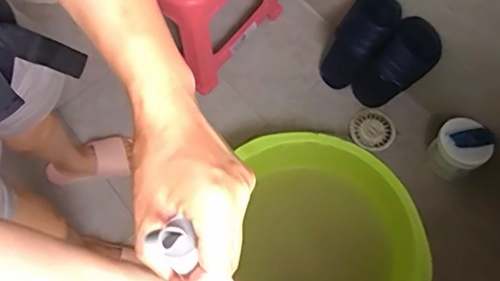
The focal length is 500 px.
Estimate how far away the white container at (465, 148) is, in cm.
117.6
